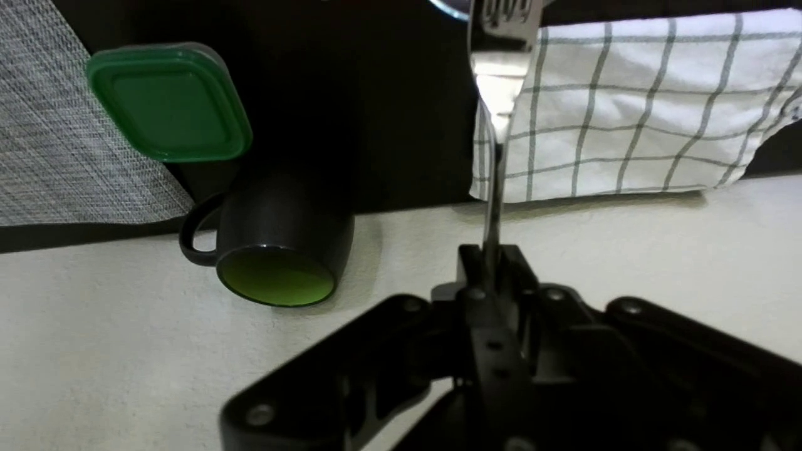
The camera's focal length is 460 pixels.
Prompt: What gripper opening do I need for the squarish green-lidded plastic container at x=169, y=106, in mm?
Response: Around 90 mm across.

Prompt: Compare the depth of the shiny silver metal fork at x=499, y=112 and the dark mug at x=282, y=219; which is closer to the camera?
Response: The shiny silver metal fork, it seems.

